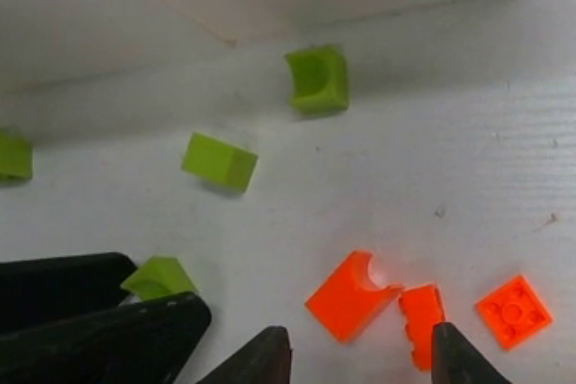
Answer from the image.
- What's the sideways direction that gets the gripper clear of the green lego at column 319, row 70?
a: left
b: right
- b
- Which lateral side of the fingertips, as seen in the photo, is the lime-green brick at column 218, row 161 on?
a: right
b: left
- b
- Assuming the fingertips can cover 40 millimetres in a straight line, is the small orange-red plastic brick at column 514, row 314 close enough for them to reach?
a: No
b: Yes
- a
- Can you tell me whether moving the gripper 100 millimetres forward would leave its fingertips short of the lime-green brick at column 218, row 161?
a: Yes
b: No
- b
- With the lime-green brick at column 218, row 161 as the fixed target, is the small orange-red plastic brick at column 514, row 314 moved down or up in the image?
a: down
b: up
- b
